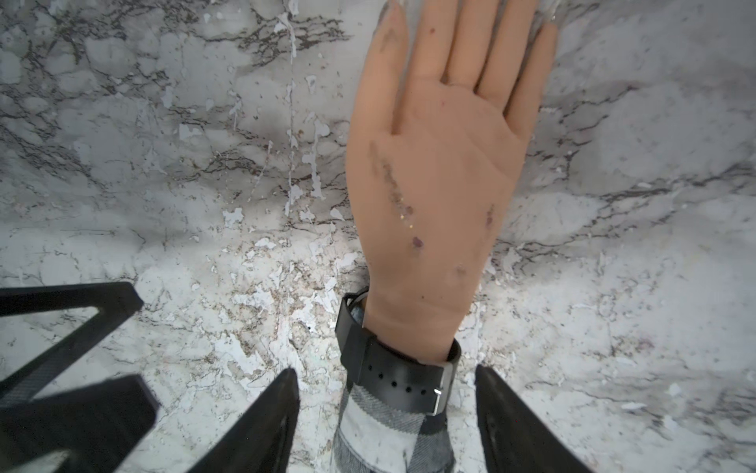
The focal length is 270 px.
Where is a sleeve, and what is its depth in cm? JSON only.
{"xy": [384, 439], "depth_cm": 11.6}
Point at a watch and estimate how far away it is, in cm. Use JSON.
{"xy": [410, 383], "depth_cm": 11.1}
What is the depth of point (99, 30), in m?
0.18
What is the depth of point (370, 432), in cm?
11.7
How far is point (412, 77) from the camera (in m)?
0.12
